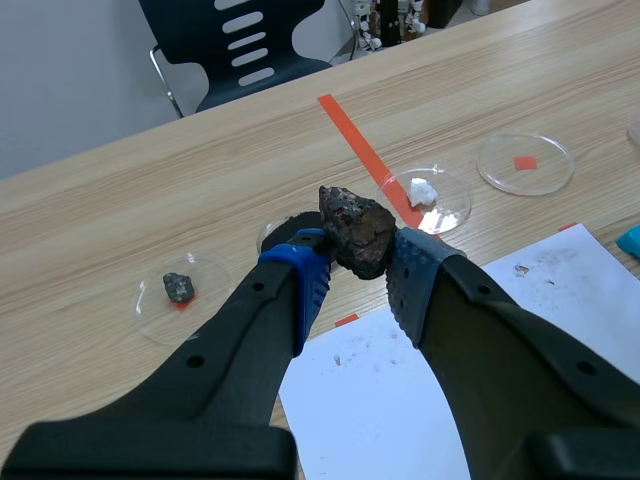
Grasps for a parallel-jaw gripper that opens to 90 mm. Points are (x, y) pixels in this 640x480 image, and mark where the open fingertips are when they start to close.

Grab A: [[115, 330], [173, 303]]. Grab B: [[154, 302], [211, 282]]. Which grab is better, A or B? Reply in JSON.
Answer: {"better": "B", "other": "finger_hits_object"}

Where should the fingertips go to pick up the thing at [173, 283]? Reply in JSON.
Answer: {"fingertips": [[162, 308], [203, 276]]}

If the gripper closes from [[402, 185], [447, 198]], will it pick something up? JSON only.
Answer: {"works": true}

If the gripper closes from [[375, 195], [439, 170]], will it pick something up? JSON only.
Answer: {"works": false, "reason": "slips"}

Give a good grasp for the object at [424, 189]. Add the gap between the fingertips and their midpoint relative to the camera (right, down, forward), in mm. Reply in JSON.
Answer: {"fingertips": [[399, 194], [447, 196]], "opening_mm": 47, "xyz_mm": [99, -52, 391]}

